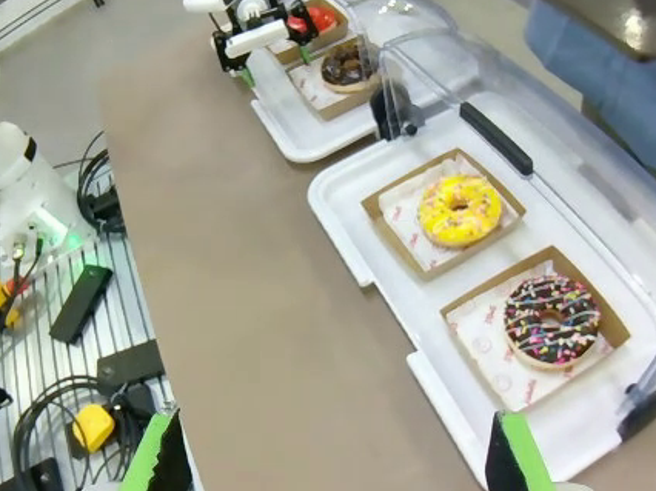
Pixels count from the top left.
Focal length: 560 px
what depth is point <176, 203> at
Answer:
~77.4cm.
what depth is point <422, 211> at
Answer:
~62.7cm.
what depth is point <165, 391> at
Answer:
~76.9cm.
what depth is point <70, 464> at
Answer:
~73.1cm.
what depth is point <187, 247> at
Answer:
~71.9cm.
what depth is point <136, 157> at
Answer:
~86.6cm.
